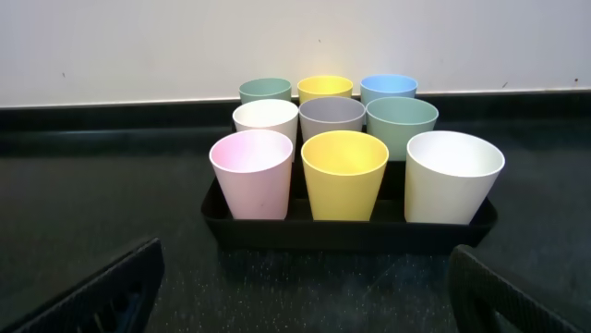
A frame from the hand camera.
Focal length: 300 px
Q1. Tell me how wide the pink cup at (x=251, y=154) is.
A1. Approximately 6.3 cm

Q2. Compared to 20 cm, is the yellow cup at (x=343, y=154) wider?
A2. No

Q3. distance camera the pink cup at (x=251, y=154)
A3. Approximately 28.6 cm

